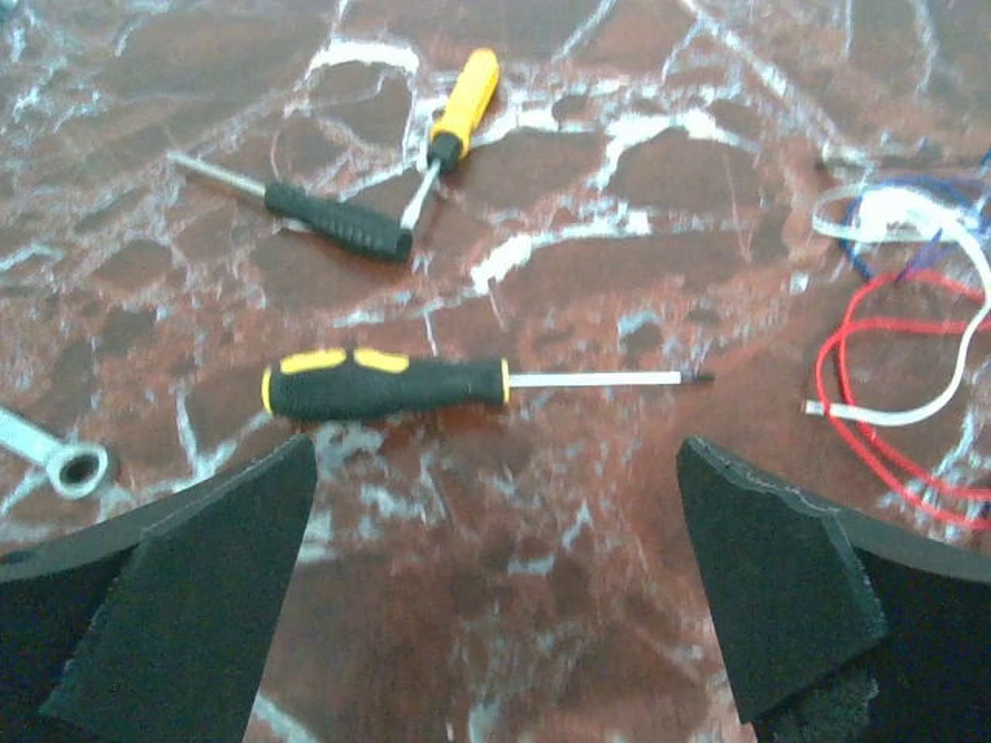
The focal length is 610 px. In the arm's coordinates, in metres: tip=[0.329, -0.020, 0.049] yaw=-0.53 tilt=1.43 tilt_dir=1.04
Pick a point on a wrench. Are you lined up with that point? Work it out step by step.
Wrench: pixel (78, 468)
Going straight down, the gripper lands at: (485, 520)
Gap right in the picture ~ -0.144 m
Gap up in the picture ~ 0.020 m
Picture right, in the arm's axes = (cos(yaw), sin(yaw)) = (cos(-0.53), sin(-0.53)) = (0.863, -0.506)
Picture up, in the arm's axes = (-sin(yaw), cos(yaw)) = (0.506, 0.863)
Move = gap right * picture right + gap up * picture up = -0.144 * (0.863, -0.506) + 0.020 * (0.506, 0.863) = (-0.114, 0.090) m
Target = tip + move = (0.329, -0.020) + (-0.114, 0.090) = (0.215, 0.070) m
Length of the move = sqrt((-0.114)**2 + 0.090**2) = 0.145 m
Lined up (within 0.02 m)? 0.145 >= 0.02, so no
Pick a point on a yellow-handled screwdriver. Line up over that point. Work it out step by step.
Yellow-handled screwdriver: pixel (476, 84)
Going straight down, the gripper lands at: (485, 520)
Gap right in the picture ~ -0.005 m
Gap up in the picture ~ 0.221 m
Picture right, in the arm's axes = (cos(yaw), sin(yaw)) = (cos(-0.53), sin(-0.53)) = (0.863, -0.506)
Picture up, in the arm's axes = (-sin(yaw), cos(yaw)) = (0.506, 0.863)
Move = gap right * picture right + gap up * picture up = -0.005 * (0.863, -0.506) + 0.221 * (0.506, 0.863) = (0.108, 0.193) m
Target = tip + move = (0.329, -0.020) + (0.108, 0.193) = (0.437, 0.173) m
Length of the move = sqrt(0.108**2 + 0.193**2) = 0.221 m
Already lined up (within 0.02 m)? 0.221 >= 0.02, so no
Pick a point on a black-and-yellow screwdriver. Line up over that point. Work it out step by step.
Black-and-yellow screwdriver: pixel (332, 383)
Going straight down, the gripper lands at: (485, 520)
Gap right in the picture ~ -0.050 m
Gap up in the picture ~ 0.040 m
Picture right, in the arm's axes = (cos(yaw), sin(yaw)) = (cos(-0.53), sin(-0.53)) = (0.863, -0.506)
Picture up, in the arm's axes = (-sin(yaw), cos(yaw)) = (0.506, 0.863)
Move = gap right * picture right + gap up * picture up = -0.050 * (0.863, -0.506) + 0.040 * (0.506, 0.863) = (-0.023, 0.060) m
Target = tip + move = (0.329, -0.020) + (-0.023, 0.060) = (0.306, 0.040) m
Length of the move = sqrt((-0.023)**2 + 0.060**2) = 0.064 m
Already lined up (within 0.02 m)? 0.064 >= 0.02, so no
